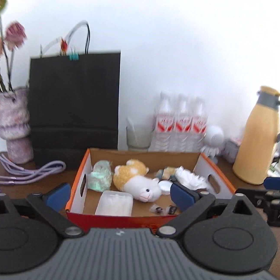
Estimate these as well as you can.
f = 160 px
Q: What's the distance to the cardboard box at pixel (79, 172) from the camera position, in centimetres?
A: The cardboard box at pixel (79, 172) sits about 32.2 cm away.
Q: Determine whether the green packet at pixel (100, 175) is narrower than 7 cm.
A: yes
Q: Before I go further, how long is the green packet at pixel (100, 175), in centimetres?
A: around 7.3 cm
